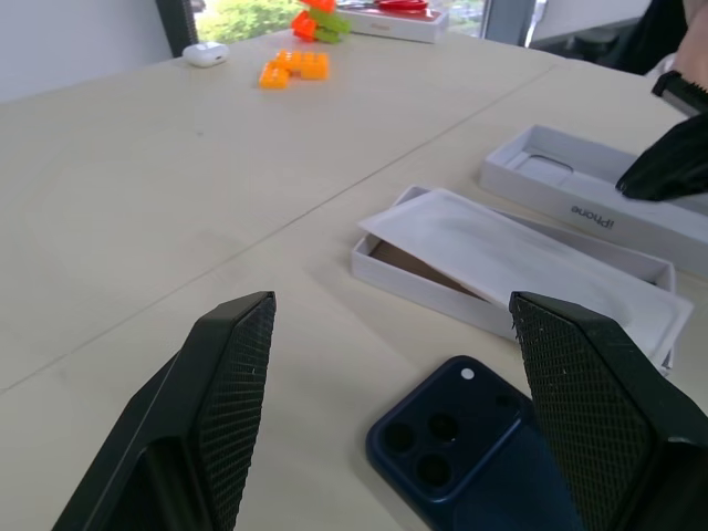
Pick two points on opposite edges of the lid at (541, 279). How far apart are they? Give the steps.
Physical size ≈ 16.9 cm
Endpoints: (390, 209), (673, 341)
Size in the image = sqrt((673 - 390)^2 + (341 - 209)^2) = 312 px
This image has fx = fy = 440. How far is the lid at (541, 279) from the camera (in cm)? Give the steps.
Depth = focal length * physical size / size in the image = 440 * 16.9 / 312 = 23.8 cm
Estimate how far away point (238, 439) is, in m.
0.073
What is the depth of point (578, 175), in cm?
37.0
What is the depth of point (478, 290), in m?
0.229
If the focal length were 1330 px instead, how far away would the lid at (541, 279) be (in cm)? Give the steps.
Depth = focal length * physical size / size in the image = 1330 * 16.9 / 312 = 72.0 cm
